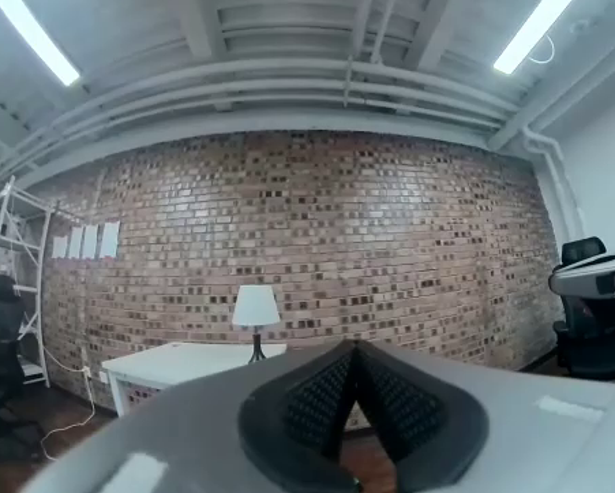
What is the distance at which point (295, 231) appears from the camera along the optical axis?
56.27 inches

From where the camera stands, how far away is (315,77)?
4.992 feet

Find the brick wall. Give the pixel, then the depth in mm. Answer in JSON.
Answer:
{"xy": [381, 232], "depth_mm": 1410}

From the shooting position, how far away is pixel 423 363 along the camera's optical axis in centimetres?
7.2

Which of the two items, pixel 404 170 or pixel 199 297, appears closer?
pixel 199 297

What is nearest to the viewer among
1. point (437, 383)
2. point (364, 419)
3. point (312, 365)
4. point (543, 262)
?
point (437, 383)

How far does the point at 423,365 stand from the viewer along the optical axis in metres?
0.071

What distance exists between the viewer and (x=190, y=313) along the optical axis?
1.336 meters

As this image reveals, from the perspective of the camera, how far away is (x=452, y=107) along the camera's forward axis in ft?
5.028

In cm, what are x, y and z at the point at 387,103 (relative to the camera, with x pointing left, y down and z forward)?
(-62.3, -120.8, 140.9)

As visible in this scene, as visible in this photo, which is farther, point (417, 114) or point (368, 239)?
point (417, 114)

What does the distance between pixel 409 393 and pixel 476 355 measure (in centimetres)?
187.0

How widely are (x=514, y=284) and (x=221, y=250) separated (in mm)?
2463

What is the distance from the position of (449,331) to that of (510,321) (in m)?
0.711

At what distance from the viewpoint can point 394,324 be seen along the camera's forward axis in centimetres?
127.0

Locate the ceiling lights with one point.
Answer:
(26, 14)

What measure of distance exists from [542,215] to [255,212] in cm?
302.3

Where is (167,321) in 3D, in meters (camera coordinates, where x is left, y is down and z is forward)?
(0.998, 0.518, 1.327)

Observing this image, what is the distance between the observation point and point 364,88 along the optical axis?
129.8 centimetres
